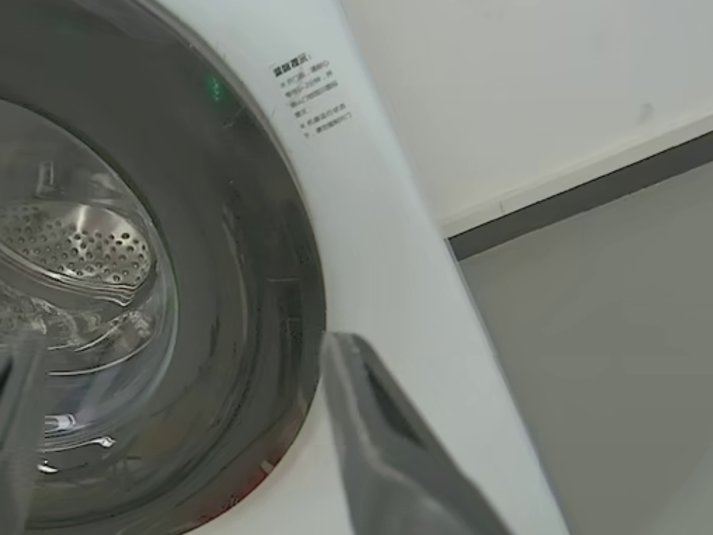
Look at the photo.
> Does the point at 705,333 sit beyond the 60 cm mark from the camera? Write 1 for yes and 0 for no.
1
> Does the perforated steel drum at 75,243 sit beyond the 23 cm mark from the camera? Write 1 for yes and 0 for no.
1
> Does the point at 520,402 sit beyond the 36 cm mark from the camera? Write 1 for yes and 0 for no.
1
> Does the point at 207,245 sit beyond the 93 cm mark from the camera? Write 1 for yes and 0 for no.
0
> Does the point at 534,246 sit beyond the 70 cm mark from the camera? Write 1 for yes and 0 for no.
1
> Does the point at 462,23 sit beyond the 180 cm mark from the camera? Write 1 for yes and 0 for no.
0
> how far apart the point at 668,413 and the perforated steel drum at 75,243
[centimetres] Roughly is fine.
61 cm
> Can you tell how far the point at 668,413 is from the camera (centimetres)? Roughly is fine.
78 cm
